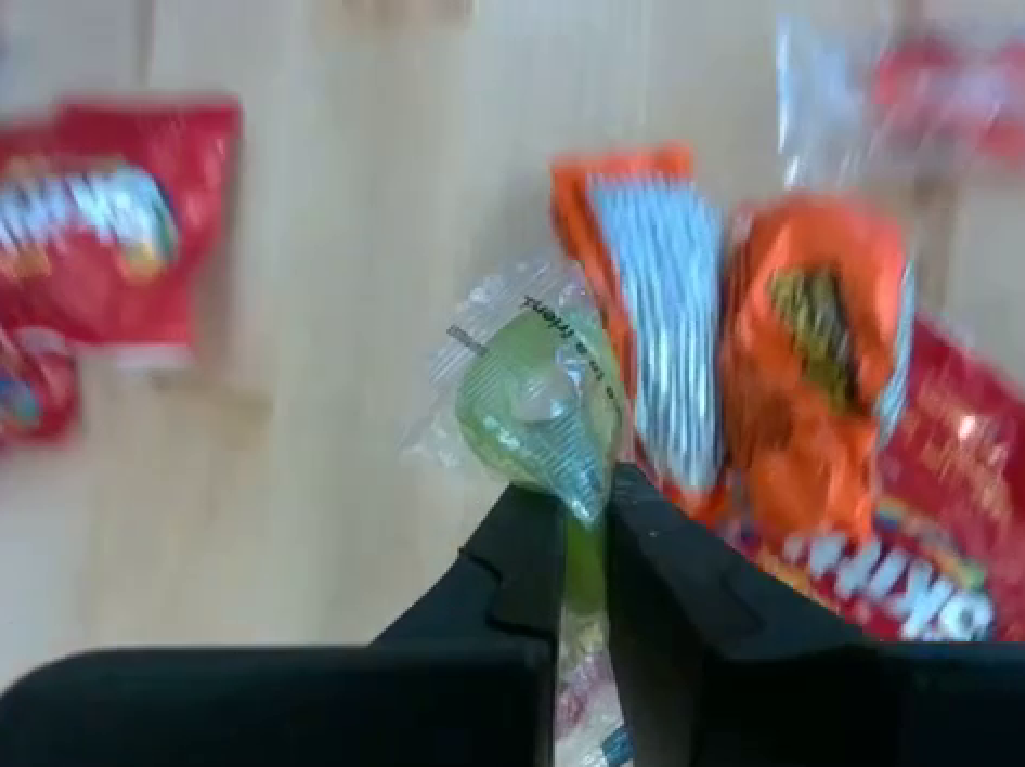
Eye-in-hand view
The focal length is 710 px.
lens-to-glossy red packet at (1017,534) distance:
5 inches
the orange packet at (815,269) estimated length:
3 inches
the orange packet at (815,269) distance to camera:
5 inches
